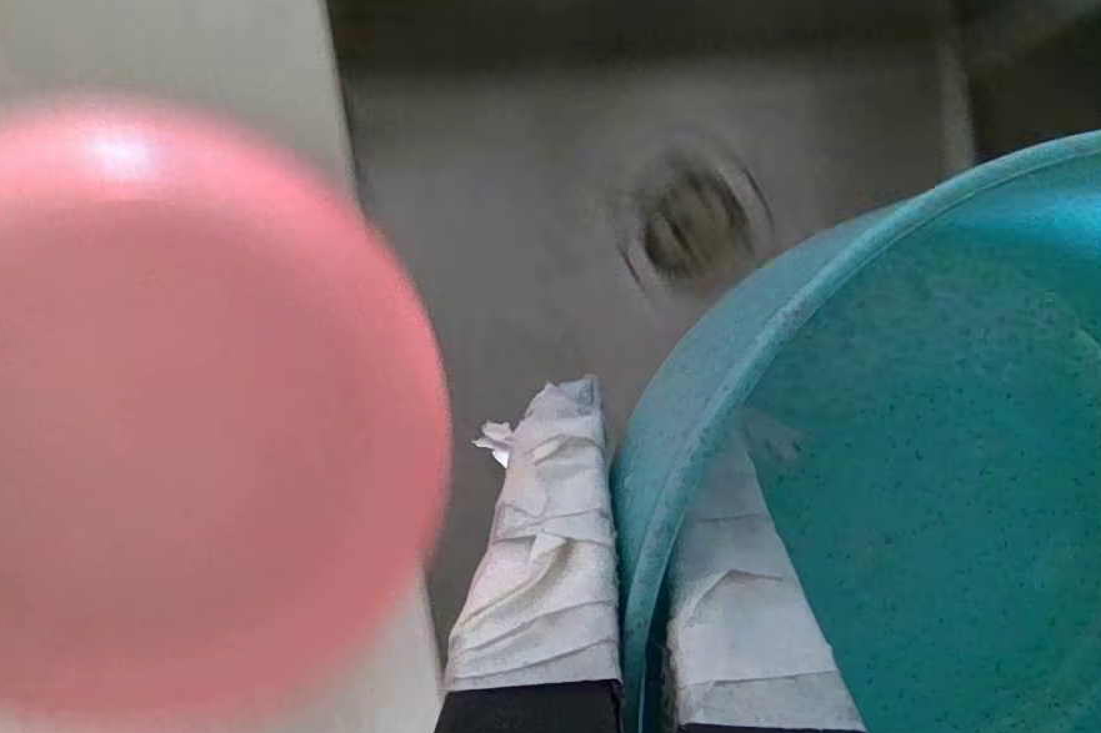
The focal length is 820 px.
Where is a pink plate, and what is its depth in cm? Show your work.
Pixel: (104, 411)
Endpoints: (48, 711), (168, 111)
Apparent span = √((168 - 48)² + (711 - 111)²) = 612 px
True span ≈ 19.2 cm
Depth = focal length · true span / apparent span = 820 · 19.2 / 612 = 25.7 cm
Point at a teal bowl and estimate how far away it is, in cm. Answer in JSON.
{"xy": [1020, 371], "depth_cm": 14.4}
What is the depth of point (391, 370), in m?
0.286
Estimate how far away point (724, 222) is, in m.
0.584
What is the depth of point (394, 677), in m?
0.303
